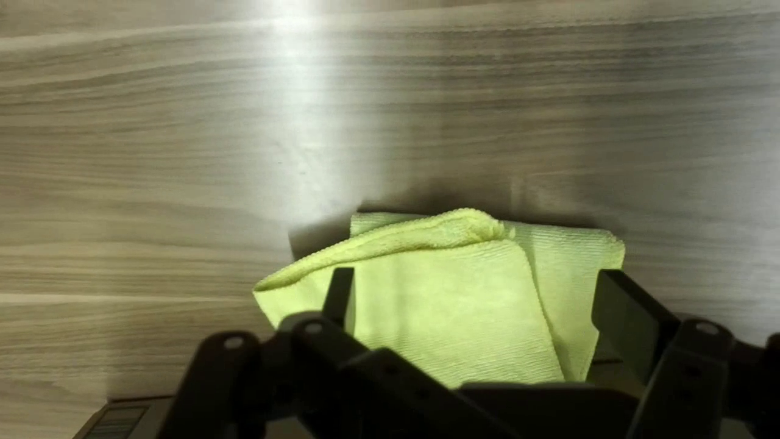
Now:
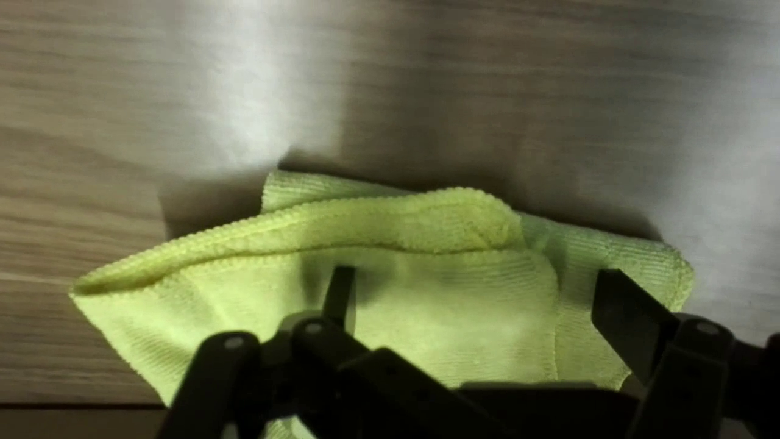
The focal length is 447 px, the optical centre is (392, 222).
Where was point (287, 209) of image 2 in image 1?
[365, 232]
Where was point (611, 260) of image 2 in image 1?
[563, 242]
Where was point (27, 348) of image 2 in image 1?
hidden
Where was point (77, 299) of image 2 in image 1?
[256, 294]
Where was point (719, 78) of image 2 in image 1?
[609, 127]
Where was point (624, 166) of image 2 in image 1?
[567, 185]
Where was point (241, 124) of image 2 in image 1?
[335, 189]
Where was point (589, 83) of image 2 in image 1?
[532, 140]
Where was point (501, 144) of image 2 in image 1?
[487, 181]
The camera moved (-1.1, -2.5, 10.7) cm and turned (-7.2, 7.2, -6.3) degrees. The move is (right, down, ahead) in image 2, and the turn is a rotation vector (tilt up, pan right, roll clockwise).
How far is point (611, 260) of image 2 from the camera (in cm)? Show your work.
Same point in image 1: (563, 242)
Lens distortion: small
With the camera's turn undone = (563, 242) rotated by (7.2, -7.2, 6.3) degrees = (501, 201)
Shift in x = 501 − 611 = -110 px
Pixels from centre = 501 − 392 = 109 px
Depth = (focal length × move right − pixels from centre × move ahead) ÷ shift = (447 × (-1.1) − 109 × 10.7) ÷ (-110) = (-491.7 − 1166.3) ÷ (-110) = -1658 ÷ (-110) = 15.1 cm
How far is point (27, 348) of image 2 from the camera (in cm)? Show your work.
Same point in image 1: hidden, so can't triangulate
Estimated depth ≈ 21.7 cm
